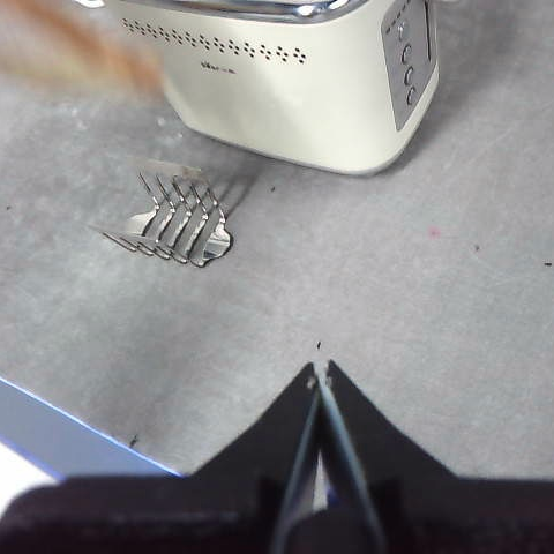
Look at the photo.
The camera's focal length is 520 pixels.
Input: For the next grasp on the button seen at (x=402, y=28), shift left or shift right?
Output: I'd say right.
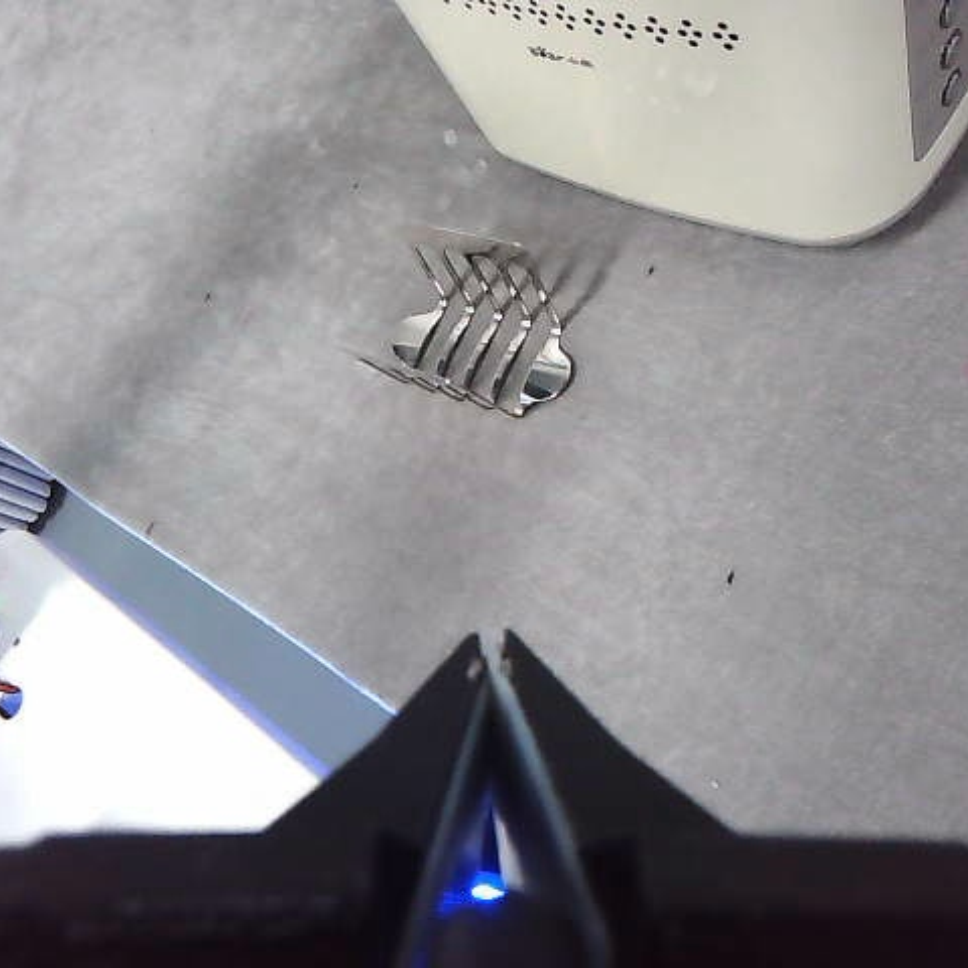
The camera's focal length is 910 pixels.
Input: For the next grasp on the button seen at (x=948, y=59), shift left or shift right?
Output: I'd say right.
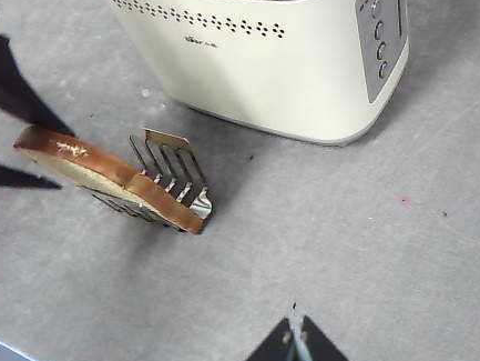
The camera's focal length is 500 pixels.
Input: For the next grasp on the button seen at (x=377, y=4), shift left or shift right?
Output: I'd say right.
